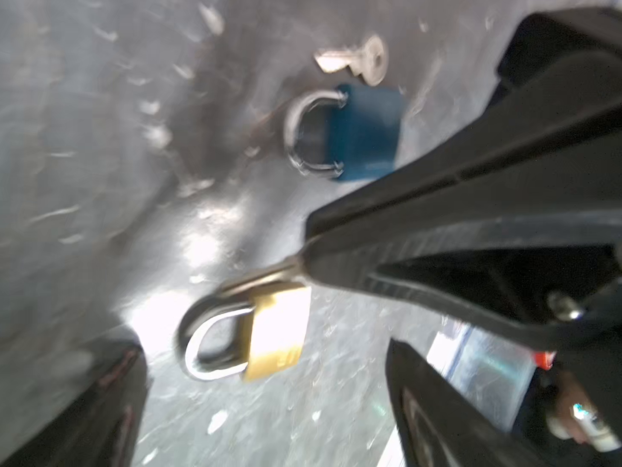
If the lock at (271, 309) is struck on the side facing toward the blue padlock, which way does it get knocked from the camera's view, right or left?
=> left
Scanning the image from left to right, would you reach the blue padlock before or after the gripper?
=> after
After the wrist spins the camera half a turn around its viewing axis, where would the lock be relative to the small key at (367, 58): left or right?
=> right
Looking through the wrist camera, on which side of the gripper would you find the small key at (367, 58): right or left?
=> right
